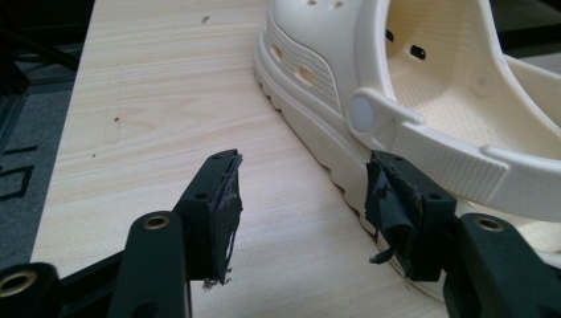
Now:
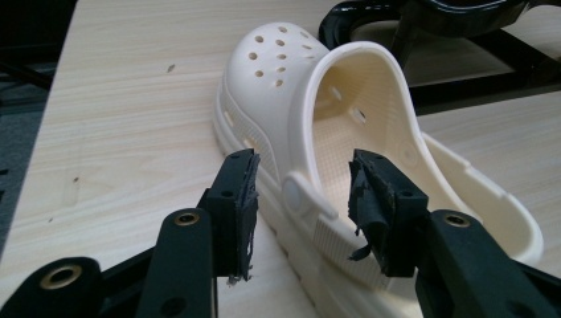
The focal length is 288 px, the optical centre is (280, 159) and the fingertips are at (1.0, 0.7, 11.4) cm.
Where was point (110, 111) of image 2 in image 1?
[146, 58]
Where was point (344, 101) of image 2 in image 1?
[398, 40]
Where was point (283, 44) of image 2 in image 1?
out of view
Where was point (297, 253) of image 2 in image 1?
[355, 189]
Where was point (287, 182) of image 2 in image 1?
[355, 99]
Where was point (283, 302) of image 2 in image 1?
[342, 239]
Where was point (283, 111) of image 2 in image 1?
[348, 28]
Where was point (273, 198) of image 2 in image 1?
[330, 128]
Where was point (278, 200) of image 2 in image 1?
[337, 129]
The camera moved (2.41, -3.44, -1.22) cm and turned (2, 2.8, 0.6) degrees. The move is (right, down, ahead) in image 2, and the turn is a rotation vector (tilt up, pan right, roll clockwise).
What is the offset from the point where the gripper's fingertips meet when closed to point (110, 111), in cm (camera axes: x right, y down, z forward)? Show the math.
Match in image 1: (146, 58)
Lens distortion: small
With the camera's turn undone = (146, 58) rotated by (-2, -2.8, -0.6) degrees = (129, 68)
Parallax in y = 68 - 111 = -43 px
Pixels from centre = 68 - 159 = -91 px
Depth = (focal length * move down - pixels from centre * move ahead) / parallax = (288 * (-3.44) - (-91) * (-1.22)) / (-43) = (-990.72 - 111.02) / (-43) = -1101.74 / (-43) = 25.6 cm
Right of the camera: about -15.3 cm
Down from the camera: about -4.2 cm
Offset = (right, down, depth) - fingertips = (-15.3, -4.2, 25.6) - (1.0, 0.7, 11.4) = (-16.3, -4.9, 14.2) cm
Between the fingers? no
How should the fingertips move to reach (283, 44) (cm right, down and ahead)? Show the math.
Match in image 1: out of view, so can't triangulate
Depth by eye: about 21.3 cm
Right of the camera = (x - centre x) * depth / focal length = (283 - 280) * 21.3 / 288 = 0.2 cm
Down from the camera = (y - centre y) * depth / focal length = (44 - 159) * 21.3 / 288 = -8.5 cm
Offset = (right, down, depth) - fingertips = (0.2, -8.5, 21.3) - (1.0, 0.7, 11.4) = (-0.8, -9.2, 9.9) cm
Between the fingers? no
